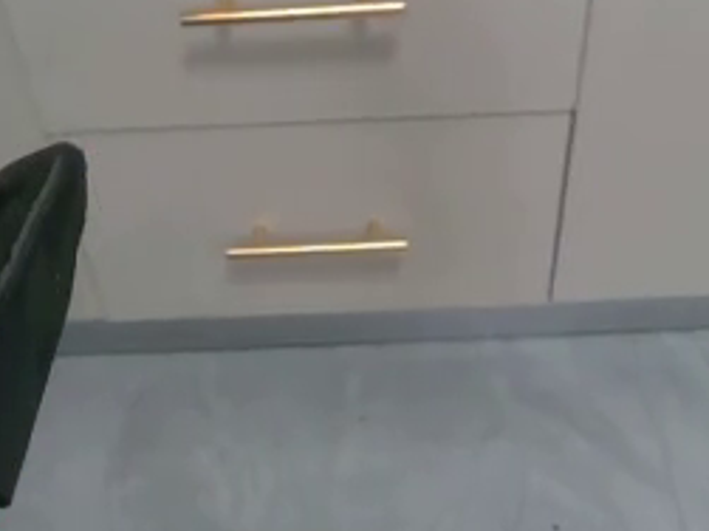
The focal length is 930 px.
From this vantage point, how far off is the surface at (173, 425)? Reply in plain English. About 92.3 centimeters from the camera.
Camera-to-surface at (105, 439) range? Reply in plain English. Looks like 92.2 centimeters.
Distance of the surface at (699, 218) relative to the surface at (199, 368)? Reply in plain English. The distance is about 51.1 centimeters.
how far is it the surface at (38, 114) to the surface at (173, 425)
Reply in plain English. My estimate is 35.6 centimeters.
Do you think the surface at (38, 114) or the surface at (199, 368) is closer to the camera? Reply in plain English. I'd say the surface at (38, 114).
